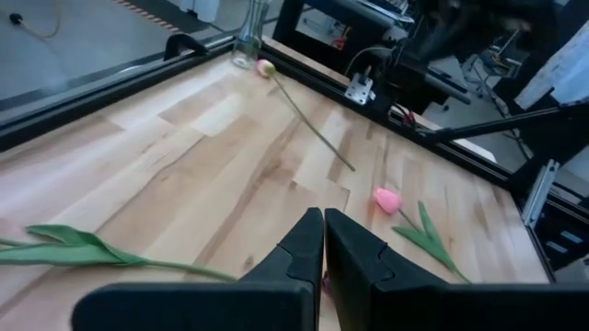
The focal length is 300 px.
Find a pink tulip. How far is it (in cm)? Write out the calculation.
Location: (389, 201)
Opposite edges: (373, 194), (399, 207)
Size in the image = sqrt((399 - 373)^2 + (207 - 194)^2) = 29 px
True size ≈ 4.3 cm
Depth = focal length * true size / size in the image = 300 * 4.3 / 29 = 44.5 cm
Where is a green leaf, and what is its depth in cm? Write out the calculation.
Location: (64, 233)
Opposite edges: (37, 225), (145, 262)
Size in the image = sqrt((145 - 37)^2 + (262 - 225)^2) = 114 px
True size ≈ 9.7 cm
Depth = focal length * true size / size in the image = 300 * 9.7 / 114 = 25.5 cm
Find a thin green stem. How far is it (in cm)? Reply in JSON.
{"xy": [304, 118], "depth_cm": 57.8}
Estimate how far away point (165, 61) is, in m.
0.530
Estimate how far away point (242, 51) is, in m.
0.661
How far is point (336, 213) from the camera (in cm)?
9.9
